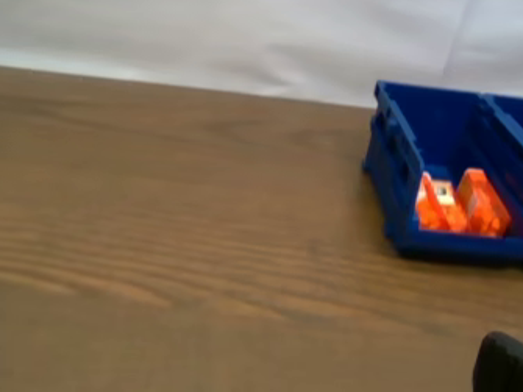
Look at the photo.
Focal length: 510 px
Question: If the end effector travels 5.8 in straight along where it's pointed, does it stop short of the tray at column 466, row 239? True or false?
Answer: True.

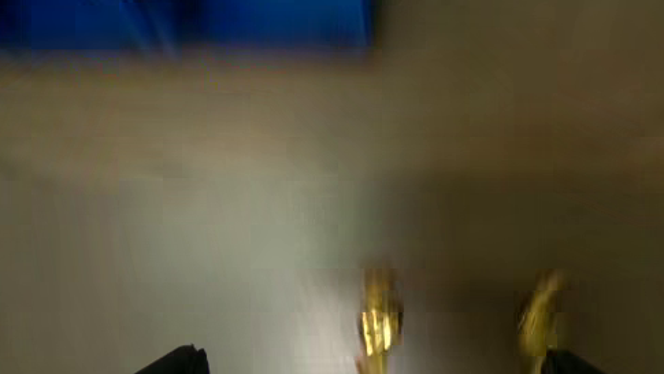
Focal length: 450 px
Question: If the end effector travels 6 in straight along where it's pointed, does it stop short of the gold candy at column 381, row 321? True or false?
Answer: False.

